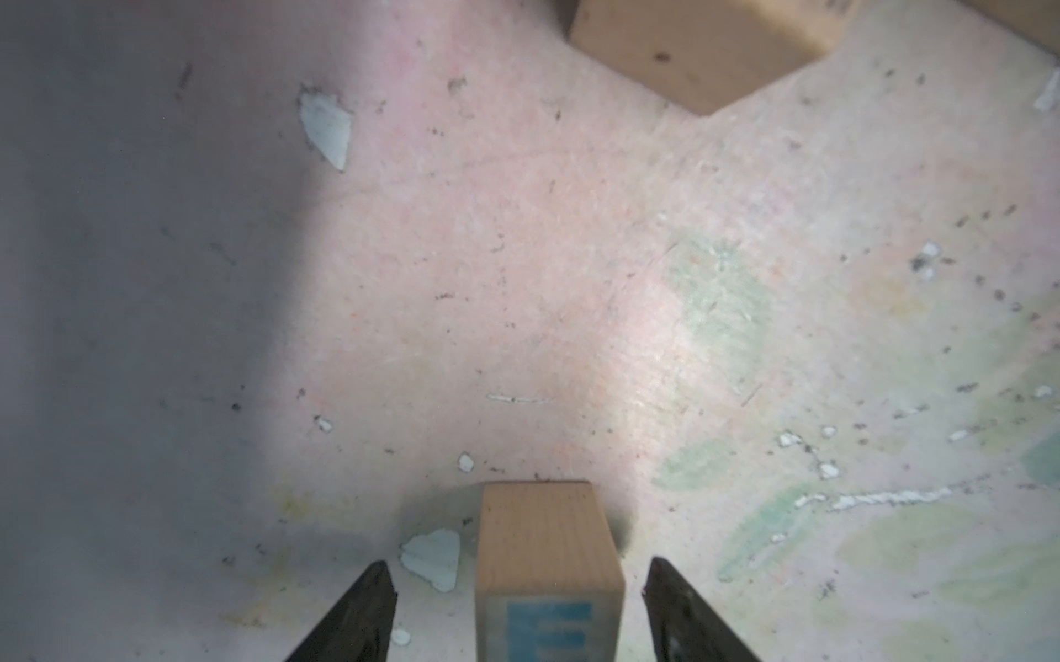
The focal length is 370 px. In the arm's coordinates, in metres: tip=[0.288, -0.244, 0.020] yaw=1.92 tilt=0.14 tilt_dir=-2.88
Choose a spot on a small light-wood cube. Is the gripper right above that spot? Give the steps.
Small light-wood cube: at (550, 585)
Spot straight below the gripper: (518, 550)
Offset right in the picture: about 0.005 m
Offset up in the picture: about 0.019 m (measured in the arm's xy plane; from this camera angle, the point appears below the landing spot)
Picture right, in the arm's axes = (cos(yaw), sin(yaw)) = (cos(1.92), sin(1.92)) = (-0.342, 0.940)
Picture up, in the arm's axes = (-sin(yaw), cos(yaw)) = (-0.940, -0.342)
Move = offset right * picture right + offset up * picture up = 0.005 * (-0.342, 0.940) + 0.019 * (-0.940, -0.342) = (-0.020, -0.002) m
New position = tip + move = (0.288, -0.244) + (-0.020, -0.002) = (0.268, -0.246) m
Distance to move = sqrt((-0.020)^2 + (-0.002)^2) = 0.02010 m
Lined up (within 0.02 m)? 0.02010 >= 0.02, so no
